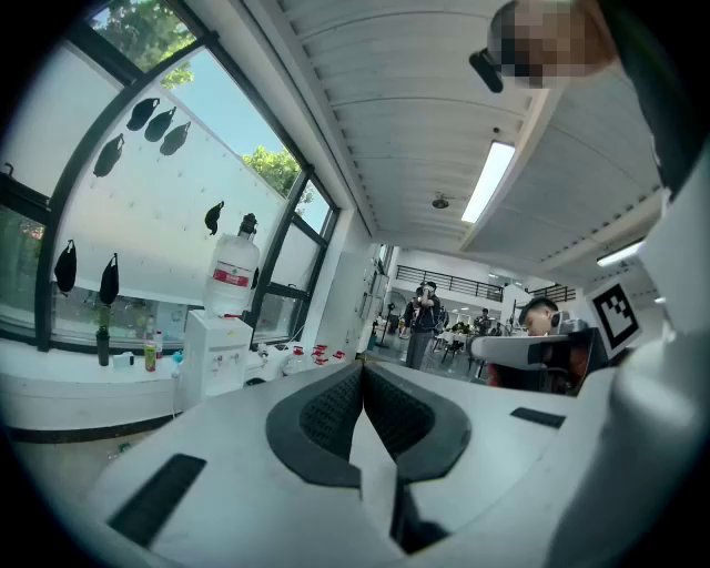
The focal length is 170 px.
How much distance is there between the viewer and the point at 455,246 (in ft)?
10.13

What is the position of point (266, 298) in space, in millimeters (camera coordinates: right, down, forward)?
(-1049, 196, 1741)

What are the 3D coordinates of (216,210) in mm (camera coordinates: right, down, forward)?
(-1101, -553, 1000)

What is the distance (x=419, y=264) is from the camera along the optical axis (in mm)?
7858

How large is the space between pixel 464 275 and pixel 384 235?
594.0 cm

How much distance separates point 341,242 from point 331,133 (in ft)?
4.77

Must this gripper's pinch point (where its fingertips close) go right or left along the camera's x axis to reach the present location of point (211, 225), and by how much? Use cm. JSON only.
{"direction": "left", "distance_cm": 113.8}

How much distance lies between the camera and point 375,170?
78.26 inches

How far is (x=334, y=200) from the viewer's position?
2.46m

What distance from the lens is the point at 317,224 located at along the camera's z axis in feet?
7.76

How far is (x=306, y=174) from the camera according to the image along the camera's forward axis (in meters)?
1.75

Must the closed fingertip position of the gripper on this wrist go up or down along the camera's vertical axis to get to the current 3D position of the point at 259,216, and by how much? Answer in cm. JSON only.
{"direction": "up", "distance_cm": 67.4}

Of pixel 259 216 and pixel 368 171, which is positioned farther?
pixel 368 171

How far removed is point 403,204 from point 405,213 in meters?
0.26

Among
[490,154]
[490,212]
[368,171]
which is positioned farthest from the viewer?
[368,171]

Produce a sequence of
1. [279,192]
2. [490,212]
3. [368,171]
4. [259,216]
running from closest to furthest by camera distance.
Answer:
[259,216], [279,192], [490,212], [368,171]

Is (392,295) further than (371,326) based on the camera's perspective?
Yes

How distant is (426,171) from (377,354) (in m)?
3.33

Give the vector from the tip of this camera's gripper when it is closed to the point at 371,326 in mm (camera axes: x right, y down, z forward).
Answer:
(215, 833, 3100)

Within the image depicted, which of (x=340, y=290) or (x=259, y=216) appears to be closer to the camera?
(x=259, y=216)

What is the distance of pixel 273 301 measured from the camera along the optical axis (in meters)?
1.85

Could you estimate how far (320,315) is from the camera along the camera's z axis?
2304mm

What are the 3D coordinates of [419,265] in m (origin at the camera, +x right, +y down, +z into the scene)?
(2.927, -0.780, 7.849)

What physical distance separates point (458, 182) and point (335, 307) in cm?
230.3

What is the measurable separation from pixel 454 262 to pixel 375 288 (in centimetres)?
647.9

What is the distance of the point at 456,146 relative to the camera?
1272mm

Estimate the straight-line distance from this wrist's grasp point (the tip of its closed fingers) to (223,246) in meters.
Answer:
0.97
